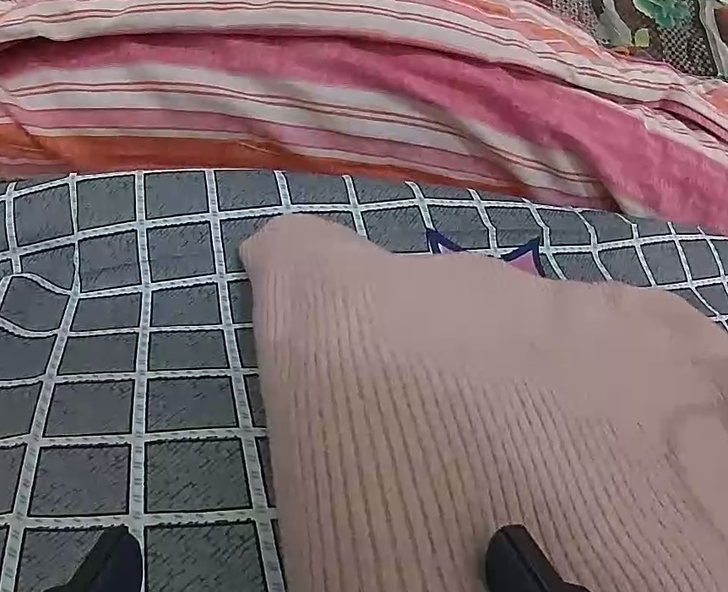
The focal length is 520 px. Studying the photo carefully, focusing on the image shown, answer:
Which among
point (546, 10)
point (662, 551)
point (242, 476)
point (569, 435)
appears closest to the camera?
point (662, 551)

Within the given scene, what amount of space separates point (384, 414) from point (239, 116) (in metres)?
0.261

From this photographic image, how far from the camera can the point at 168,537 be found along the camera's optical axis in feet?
0.465

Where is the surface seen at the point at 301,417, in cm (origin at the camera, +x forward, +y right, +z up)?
(14.4, -1.8, -3.4)

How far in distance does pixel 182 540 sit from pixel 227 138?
272 mm

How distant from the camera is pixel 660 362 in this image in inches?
7.00

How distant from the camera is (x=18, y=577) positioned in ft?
0.372

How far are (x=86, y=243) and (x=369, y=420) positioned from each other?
0.714 feet

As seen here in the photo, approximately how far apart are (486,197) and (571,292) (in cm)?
14.3

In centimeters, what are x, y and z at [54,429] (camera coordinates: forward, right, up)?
(17.2, -12.1, -4.8)

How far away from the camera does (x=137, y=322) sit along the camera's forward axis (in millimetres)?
249

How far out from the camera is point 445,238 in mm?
322

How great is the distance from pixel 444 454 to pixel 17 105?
14.38 inches

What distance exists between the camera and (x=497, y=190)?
38.2 cm

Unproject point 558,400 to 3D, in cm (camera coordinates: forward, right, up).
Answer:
(15.1, 6.1, -3.0)

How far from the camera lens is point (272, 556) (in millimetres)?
142

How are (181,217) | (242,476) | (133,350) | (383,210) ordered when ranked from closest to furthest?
1. (242,476)
2. (133,350)
3. (181,217)
4. (383,210)

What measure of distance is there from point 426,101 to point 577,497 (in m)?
0.293

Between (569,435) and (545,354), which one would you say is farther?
(545,354)

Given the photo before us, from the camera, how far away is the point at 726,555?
100mm

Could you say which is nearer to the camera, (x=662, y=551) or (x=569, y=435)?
(x=662, y=551)

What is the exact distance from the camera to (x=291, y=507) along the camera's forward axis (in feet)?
0.398

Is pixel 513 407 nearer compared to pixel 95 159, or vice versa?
pixel 513 407
